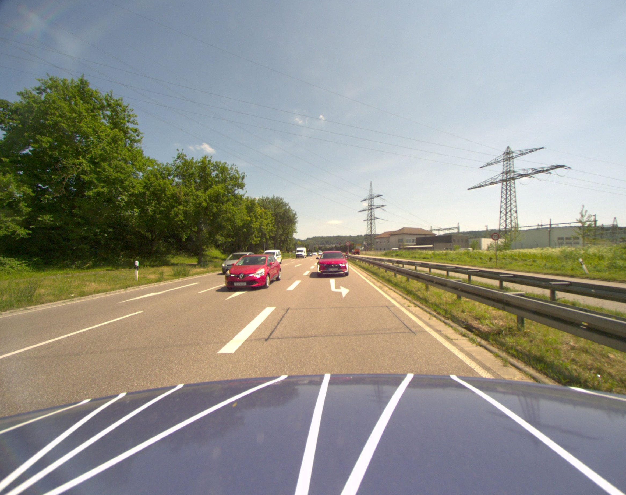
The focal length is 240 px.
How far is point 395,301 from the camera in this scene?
7.42 meters

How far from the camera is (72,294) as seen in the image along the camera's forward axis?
33.0 feet

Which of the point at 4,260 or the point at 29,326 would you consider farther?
the point at 4,260

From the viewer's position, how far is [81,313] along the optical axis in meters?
7.81

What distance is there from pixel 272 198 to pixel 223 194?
33.0 m

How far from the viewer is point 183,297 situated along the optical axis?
9790 mm

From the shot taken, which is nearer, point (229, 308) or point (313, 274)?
point (229, 308)

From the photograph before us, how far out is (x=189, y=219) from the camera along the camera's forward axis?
67.2 ft

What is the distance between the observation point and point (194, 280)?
15559 mm

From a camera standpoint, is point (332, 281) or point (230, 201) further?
point (230, 201)

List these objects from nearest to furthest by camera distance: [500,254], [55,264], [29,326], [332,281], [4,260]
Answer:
1. [29,326]
2. [332,281]
3. [4,260]
4. [55,264]
5. [500,254]

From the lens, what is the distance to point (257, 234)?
34598 millimetres

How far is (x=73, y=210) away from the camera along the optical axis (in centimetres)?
2015

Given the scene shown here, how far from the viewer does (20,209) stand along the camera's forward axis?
17.4 meters

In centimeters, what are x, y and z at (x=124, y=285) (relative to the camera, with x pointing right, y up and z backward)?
(-903, -183, -1238)

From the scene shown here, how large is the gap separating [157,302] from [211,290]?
2.37 meters

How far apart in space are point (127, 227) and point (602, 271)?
40.9 m

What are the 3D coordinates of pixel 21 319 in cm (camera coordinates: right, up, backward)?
(-822, -204, -744)

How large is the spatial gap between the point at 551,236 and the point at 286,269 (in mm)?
34086

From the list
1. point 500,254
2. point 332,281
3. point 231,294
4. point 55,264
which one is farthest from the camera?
point 500,254

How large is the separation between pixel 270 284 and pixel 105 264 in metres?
18.2

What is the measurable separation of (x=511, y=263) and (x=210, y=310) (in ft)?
89.0

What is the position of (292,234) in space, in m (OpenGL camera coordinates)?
(-5.78, 3.60, -71.30)
